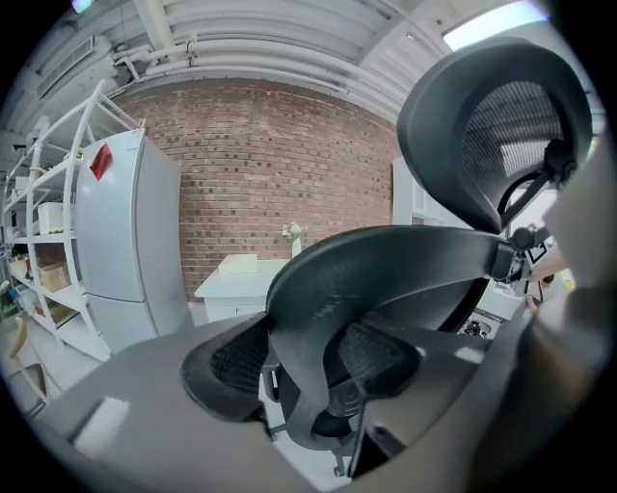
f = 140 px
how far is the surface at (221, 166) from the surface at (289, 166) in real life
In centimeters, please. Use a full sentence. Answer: The surface at (289, 166) and the surface at (221, 166) are 57.7cm apart.
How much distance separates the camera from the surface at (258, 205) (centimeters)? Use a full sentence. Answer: The surface at (258, 205) is at a depth of 115.2cm.
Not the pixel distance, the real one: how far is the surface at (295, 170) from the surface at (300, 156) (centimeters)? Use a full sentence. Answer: distance from the surface at (295, 170) to the surface at (300, 156) is roughly 15.0cm
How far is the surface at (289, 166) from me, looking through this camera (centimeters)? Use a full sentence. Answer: The surface at (289, 166) has a depth from the camera of 118.0cm.
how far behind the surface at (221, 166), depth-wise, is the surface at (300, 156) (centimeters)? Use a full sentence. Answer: The distance from the camera to the surface at (300, 156) exceeds that to the surface at (221, 166) by 19.2cm.
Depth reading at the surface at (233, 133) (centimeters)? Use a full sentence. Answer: Looking through the camera, the surface at (233, 133) is about 98.3cm away.
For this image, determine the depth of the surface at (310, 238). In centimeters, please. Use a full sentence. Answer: Looking through the camera, the surface at (310, 238) is about 134.1cm away.
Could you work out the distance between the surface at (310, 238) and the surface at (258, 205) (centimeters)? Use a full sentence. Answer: The estimated distance from the surface at (258, 205) to the surface at (310, 238) is 54.4cm.
